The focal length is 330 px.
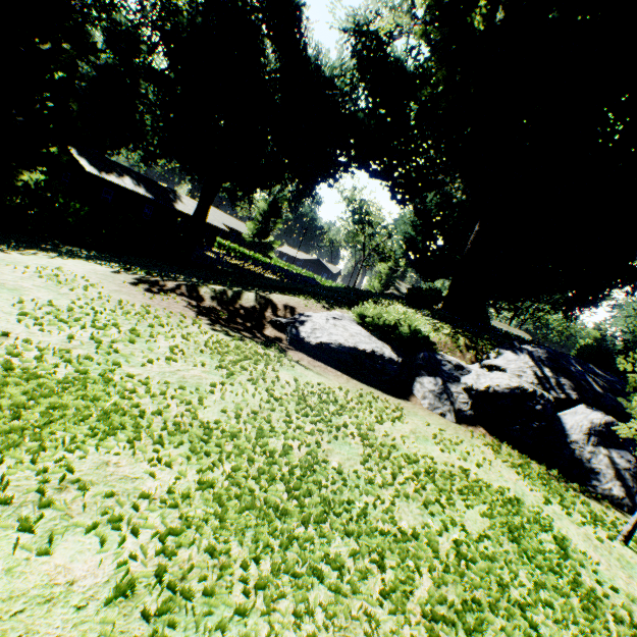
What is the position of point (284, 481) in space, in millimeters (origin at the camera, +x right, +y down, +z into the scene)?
(-390, 1897, 3777)

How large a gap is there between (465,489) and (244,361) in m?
4.72

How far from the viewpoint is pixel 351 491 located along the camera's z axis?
4163 mm

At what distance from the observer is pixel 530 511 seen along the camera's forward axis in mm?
5565

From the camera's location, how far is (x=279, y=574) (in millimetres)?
2648

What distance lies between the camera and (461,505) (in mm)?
4939

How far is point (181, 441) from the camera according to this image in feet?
12.3

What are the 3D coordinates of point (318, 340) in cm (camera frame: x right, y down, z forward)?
(0, 69, 989)

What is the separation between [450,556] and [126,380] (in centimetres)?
461

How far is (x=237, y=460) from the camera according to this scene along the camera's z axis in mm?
3814

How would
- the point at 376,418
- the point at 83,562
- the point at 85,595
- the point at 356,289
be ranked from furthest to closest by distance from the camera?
the point at 356,289, the point at 376,418, the point at 83,562, the point at 85,595

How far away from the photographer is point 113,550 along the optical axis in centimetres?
234

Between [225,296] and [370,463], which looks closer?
[370,463]

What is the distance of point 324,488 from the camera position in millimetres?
4018

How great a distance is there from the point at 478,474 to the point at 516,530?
146 centimetres

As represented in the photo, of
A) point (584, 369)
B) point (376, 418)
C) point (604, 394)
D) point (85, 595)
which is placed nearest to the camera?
point (85, 595)

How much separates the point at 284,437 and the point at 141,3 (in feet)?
124

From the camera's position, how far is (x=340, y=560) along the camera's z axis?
3020mm

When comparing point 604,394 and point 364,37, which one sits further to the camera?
point 364,37

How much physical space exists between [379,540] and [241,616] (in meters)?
1.71

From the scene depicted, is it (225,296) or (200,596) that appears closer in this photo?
(200,596)

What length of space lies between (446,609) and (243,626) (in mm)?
2002

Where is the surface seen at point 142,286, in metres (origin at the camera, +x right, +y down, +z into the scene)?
(-5.14, -0.91, 9.55)
